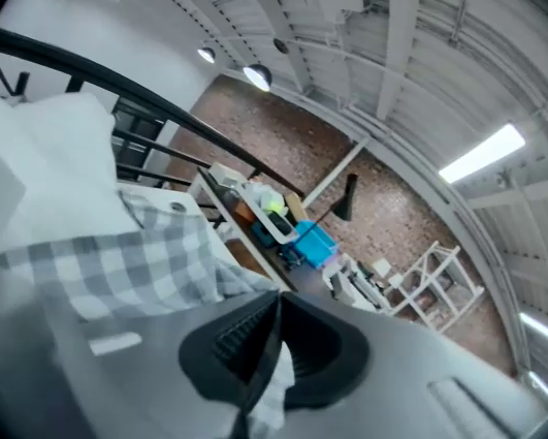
From where the camera stands, is the spot at column 365, row 127 or the spot at column 174, row 137 closer? Format: JSON
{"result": "spot at column 365, row 127"}
Tell me the distance from the camera to the spot at column 386, row 231. Use m. Format: JSON
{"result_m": 2.21}
Could you work out the distance between the spot at column 386, row 231 and the spot at column 355, row 197 (m)? Format: JSON
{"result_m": 0.78}
distance from the spot at column 315, row 216 to the spot at column 365, row 127 (m)? Format: JSON
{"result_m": 1.87}
what depth is the spot at column 386, row 159 at
Use m. Format: JSON
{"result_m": 2.19}
the depth at the spot at column 315, row 216 (m)? Format: JSON
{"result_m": 2.73}
Find the depth of the spot at column 355, row 197. Use m. Format: JSON
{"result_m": 2.44}
Please tell me the depth of the spot at column 339, row 110 as seen from the camera. Use m. Format: JSON
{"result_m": 2.25}
